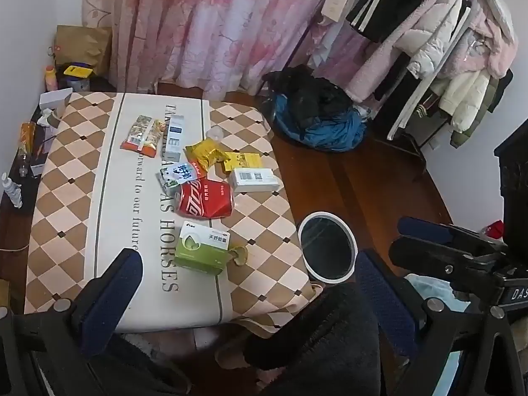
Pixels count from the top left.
After a horizontal flip of this frame, like a selfie preview, where would the clothes rack at pixel (434,37) appear: left or right?
Answer: left
Suppose the snack packet at pixel (143,135) gets packed so it sits right over the black liner at pixel (327,246). In the photo, does the snack packet at pixel (143,135) move right or left?
Answer: right
